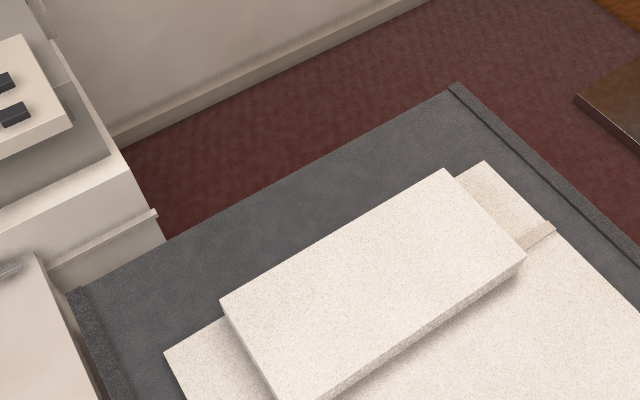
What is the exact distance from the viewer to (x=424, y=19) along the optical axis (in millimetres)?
2860

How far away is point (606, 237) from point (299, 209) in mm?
730

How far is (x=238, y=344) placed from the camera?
1.24 m

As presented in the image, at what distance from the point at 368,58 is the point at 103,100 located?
46.88 inches

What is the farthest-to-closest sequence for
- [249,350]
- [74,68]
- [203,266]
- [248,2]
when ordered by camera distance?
1. [248,2]
2. [74,68]
3. [203,266]
4. [249,350]

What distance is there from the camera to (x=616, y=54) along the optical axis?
2702 millimetres

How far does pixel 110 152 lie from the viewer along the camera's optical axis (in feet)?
4.54

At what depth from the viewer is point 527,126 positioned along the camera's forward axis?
2.48 metres

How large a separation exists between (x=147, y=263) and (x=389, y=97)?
1.54 meters

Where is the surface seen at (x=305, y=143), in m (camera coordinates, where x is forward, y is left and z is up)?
(2.461, 0.061, 0.238)

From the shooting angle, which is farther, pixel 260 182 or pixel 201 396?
pixel 260 182

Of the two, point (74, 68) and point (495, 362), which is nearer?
point (495, 362)

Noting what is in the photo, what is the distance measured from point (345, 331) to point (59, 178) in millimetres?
739

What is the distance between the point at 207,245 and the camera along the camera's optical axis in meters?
1.39

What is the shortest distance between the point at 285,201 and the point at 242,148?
1.05 m

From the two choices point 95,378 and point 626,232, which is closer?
point 95,378

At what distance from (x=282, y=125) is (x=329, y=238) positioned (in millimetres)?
1316

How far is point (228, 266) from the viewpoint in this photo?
1358 mm

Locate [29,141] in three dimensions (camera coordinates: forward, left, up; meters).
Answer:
(1.067, 0.531, 0.107)

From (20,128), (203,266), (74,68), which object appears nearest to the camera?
(20,128)

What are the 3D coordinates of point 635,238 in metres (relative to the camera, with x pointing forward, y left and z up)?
(2.184, -1.180, -0.144)

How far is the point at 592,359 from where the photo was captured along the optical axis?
1.21 metres

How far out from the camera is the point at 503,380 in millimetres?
1189
